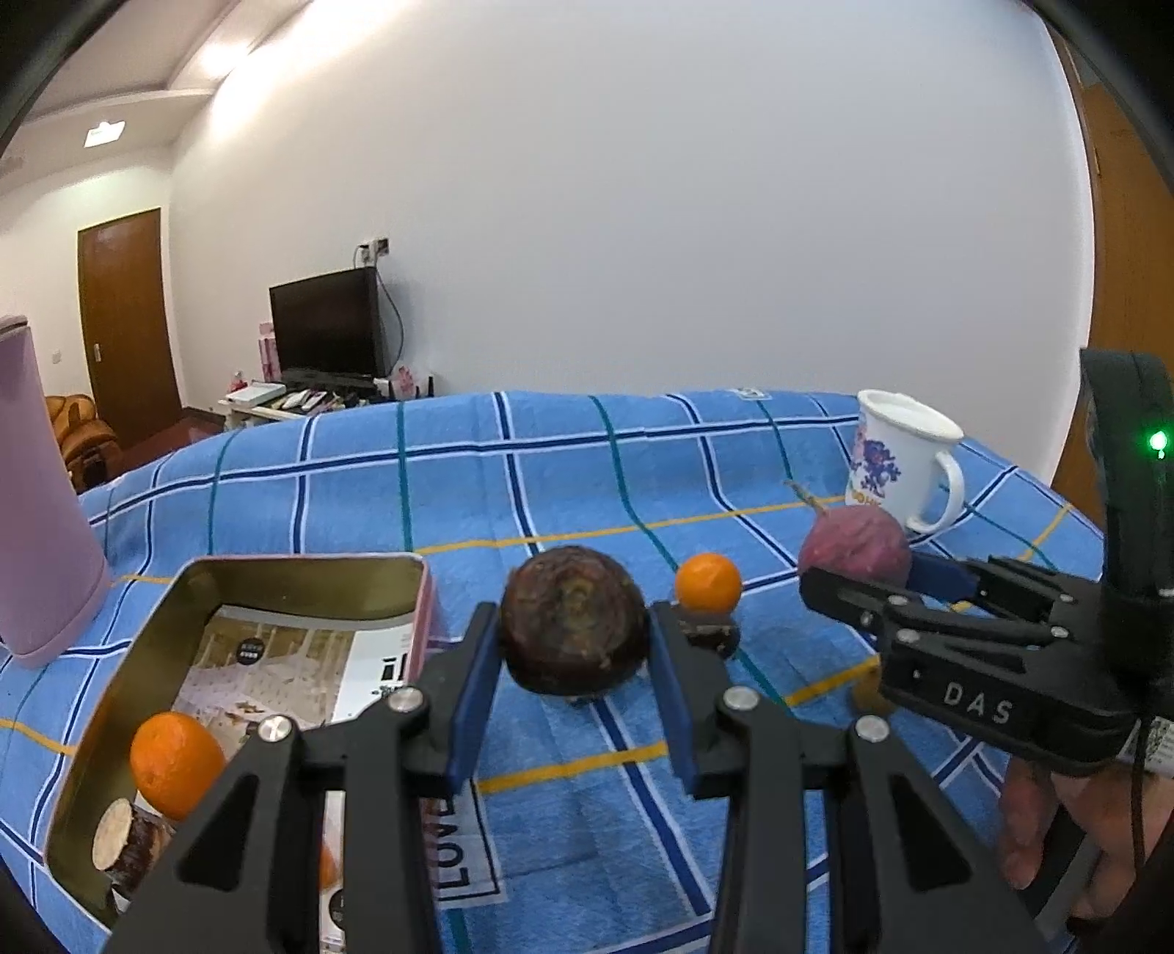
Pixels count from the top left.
### Dragging both straight at the camera, does the dark brown ball reach it after the small orange at pixel (709, 584)?
A) yes B) no
B) no

### In a depth map from this camera where larger values mean farther, would the dark brown ball have a larger value than the small orange at pixel (709, 584)?
A) yes B) no
B) no

